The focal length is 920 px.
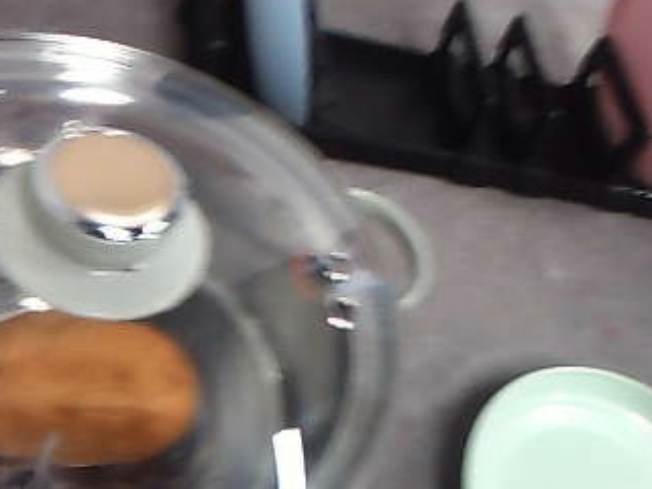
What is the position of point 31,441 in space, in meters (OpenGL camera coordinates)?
(-0.111, -0.075, -0.361)

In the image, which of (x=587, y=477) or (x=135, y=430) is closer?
(x=135, y=430)

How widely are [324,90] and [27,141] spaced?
293 mm

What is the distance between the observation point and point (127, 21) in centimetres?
63.9

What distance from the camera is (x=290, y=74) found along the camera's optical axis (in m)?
0.518

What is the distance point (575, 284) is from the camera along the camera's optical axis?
2.091 feet

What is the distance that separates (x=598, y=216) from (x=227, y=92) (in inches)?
14.67

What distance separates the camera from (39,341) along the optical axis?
0.366 m

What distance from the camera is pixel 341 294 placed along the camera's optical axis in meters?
0.362

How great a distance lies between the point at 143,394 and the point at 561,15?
2.062ft

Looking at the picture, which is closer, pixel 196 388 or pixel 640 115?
pixel 196 388

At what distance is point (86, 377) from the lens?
0.361m

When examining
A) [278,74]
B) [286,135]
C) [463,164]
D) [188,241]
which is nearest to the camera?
[188,241]

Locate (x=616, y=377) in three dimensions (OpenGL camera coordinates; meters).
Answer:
(0.180, -0.083, -0.560)

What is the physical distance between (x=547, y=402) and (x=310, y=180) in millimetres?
229

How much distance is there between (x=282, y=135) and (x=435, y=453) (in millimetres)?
207

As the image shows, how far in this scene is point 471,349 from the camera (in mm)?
569

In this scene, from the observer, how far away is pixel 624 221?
2.296 feet

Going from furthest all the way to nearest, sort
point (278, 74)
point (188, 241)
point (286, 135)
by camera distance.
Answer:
1. point (278, 74)
2. point (286, 135)
3. point (188, 241)

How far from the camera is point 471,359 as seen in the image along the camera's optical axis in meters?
0.564

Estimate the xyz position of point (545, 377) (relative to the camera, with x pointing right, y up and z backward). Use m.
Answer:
(0.131, -0.080, -0.543)

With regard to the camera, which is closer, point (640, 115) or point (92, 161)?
point (92, 161)

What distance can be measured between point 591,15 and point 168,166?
26.30 inches
